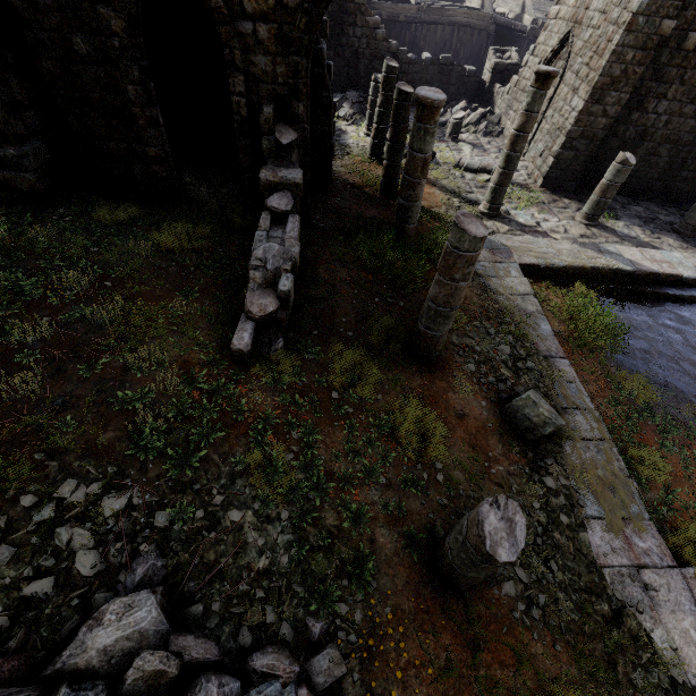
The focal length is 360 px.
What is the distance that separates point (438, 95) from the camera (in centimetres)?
655

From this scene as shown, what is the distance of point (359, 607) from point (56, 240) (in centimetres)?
714

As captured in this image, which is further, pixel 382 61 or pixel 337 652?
pixel 382 61

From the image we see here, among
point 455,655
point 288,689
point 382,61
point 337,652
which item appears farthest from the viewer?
point 382,61

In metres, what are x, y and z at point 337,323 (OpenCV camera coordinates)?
(-0.20, -0.43, 6.45)

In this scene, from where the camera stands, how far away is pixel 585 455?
6.09m

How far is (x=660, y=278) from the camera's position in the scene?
1019 centimetres

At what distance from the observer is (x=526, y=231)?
1153cm

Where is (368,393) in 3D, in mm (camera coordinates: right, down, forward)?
(303, 669, 5308)

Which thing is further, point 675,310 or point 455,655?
point 675,310

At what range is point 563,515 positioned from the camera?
5283 millimetres

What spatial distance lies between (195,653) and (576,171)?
671 inches

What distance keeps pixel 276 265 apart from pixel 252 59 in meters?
3.82

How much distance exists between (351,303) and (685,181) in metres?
15.9

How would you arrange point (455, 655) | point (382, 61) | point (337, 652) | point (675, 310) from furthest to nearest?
point (382, 61), point (675, 310), point (455, 655), point (337, 652)

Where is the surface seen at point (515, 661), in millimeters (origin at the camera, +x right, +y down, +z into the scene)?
(1791, 3361, 3947)

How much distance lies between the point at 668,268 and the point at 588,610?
32.7 feet

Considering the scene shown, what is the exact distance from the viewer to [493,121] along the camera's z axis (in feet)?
60.1

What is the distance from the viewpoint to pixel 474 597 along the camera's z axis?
167 inches

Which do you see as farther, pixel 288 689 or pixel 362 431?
pixel 362 431

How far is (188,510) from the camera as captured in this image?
12.0 feet

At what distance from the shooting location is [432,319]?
585 centimetres

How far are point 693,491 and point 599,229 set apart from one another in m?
9.10
